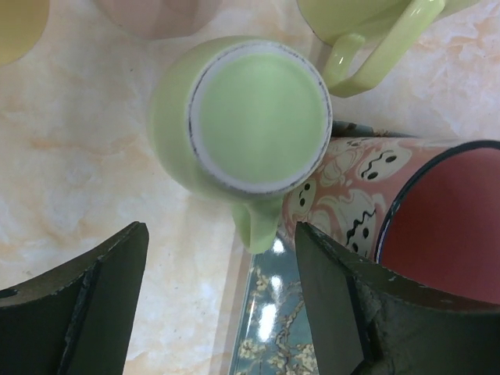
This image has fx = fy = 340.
Of the two objects the green mug located at (258, 117) and the lime mug located at (391, 43), the closer one to the fingertips is the green mug.
Compared with the jaws, the pink mug located at (462, 219) is further to the right in the image.
Toward the green mug located at (258, 117), the pink mug located at (462, 219) must move in the image in this vertical direction: up.
